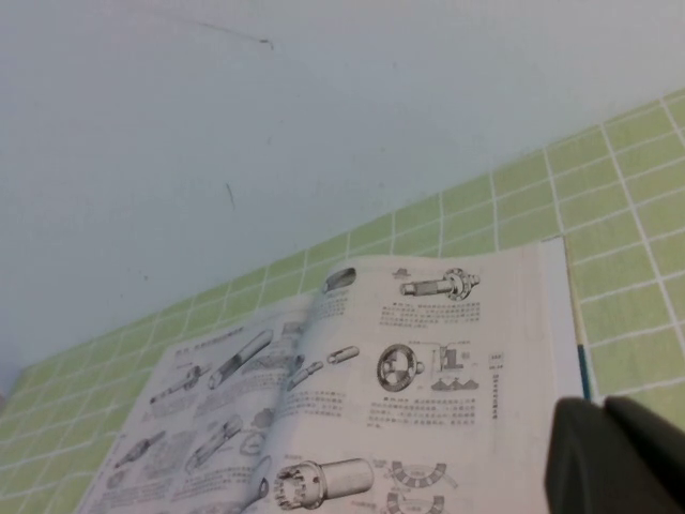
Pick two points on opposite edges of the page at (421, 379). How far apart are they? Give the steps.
Real size ≈ 16.2 cm
Edges: (288, 379), (554, 379)
Apparent size = 554 − 288 = 266 px
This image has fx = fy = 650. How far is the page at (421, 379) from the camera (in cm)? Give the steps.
Distance = focal length × real size ÷ apparent size = 650 × 16.2 ÷ 266 = 39.6 cm
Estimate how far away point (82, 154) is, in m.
0.566
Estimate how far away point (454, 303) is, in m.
0.440
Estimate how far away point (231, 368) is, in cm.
50.8
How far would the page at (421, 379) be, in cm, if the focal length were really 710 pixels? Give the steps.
Distance = focal length × real size ÷ apparent size = 710 × 16.2 ÷ 266 = 43.2 cm
